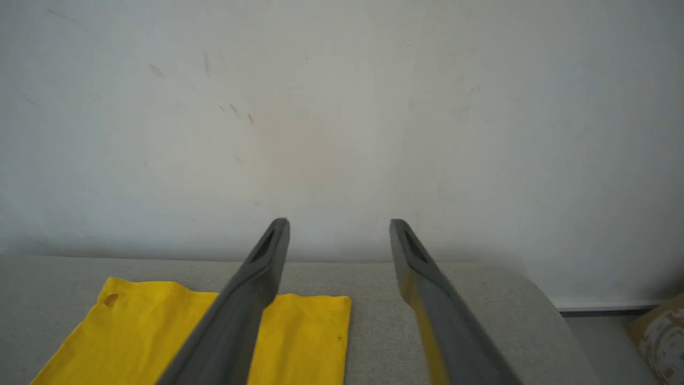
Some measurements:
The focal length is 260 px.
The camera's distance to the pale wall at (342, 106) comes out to 32 cm.
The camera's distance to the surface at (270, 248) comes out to 9 cm.
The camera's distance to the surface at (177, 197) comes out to 43 cm.
